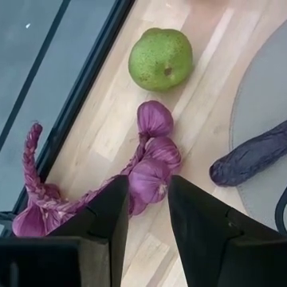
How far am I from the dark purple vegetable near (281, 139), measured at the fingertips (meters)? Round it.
0.22
